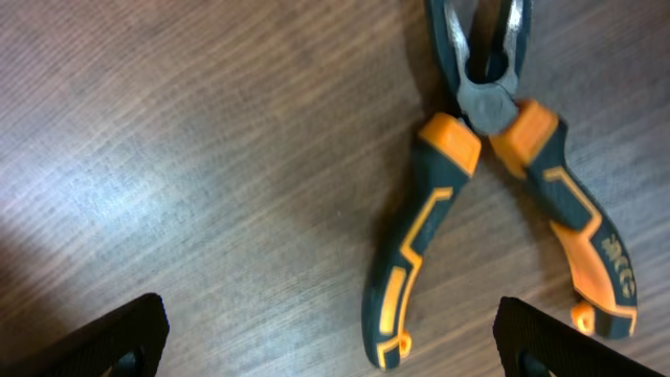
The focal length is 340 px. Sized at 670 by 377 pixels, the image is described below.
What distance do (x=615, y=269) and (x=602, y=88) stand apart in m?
0.065

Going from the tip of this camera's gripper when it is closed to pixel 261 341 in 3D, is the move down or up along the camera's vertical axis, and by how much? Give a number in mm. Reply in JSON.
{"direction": "down", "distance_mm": 36}

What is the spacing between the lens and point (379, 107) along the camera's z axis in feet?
0.411

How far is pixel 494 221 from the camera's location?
137 millimetres

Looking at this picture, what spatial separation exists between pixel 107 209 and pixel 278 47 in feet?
0.316

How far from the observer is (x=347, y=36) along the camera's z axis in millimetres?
119

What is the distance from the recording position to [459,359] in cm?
15.7

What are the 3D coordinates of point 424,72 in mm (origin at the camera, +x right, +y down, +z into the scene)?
(33, -41, 121)

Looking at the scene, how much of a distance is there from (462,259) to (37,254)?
0.183 metres

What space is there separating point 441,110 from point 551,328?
7.9 cm

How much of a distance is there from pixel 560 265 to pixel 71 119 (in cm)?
20.5

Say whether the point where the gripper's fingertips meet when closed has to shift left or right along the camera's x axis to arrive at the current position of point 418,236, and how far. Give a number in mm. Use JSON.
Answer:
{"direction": "right", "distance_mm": 30}

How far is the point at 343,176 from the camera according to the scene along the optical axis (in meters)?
0.133

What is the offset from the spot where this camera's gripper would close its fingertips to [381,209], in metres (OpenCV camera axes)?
(0.020, -0.026, 0.042)

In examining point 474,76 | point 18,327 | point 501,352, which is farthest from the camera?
point 18,327

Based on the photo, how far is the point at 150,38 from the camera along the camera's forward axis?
0.394ft

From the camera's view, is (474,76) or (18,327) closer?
(474,76)

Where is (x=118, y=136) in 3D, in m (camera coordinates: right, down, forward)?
(-0.082, -0.020, 0.130)

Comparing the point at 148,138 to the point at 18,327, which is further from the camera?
the point at 18,327

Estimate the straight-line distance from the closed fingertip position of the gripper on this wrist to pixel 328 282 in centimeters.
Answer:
5.2

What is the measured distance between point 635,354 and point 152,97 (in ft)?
0.771

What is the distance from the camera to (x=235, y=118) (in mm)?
127

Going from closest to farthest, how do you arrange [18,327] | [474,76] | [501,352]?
[501,352]
[474,76]
[18,327]

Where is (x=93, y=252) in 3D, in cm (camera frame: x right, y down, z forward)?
(-10.2, 2.8, 14.5)

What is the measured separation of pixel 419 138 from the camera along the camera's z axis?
115mm

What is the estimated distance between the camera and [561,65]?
4.71 inches

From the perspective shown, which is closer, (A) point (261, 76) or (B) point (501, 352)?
(B) point (501, 352)
